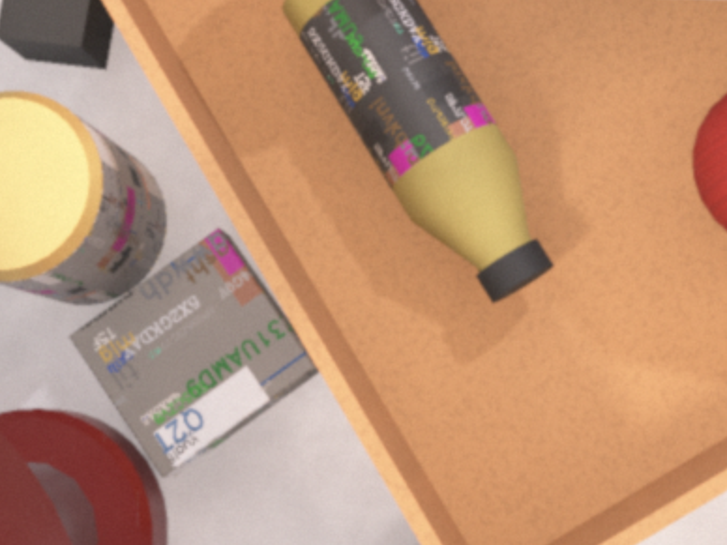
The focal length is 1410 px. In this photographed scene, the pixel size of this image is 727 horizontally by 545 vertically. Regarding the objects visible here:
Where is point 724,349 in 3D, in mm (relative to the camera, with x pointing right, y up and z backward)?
(153, -32, -603)

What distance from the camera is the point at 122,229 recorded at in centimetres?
56.7

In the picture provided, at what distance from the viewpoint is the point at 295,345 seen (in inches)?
23.58

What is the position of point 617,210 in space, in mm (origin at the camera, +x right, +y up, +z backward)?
(110, 27, -614)

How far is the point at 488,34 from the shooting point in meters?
0.628

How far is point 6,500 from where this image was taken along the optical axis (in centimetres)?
46.1

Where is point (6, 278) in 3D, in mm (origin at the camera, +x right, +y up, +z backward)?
(-135, -2, -530)

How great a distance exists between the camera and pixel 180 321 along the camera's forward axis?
0.605m

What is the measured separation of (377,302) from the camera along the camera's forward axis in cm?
62.0

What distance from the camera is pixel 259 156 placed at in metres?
0.633

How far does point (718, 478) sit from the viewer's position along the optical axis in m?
0.483

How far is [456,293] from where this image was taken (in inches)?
24.29
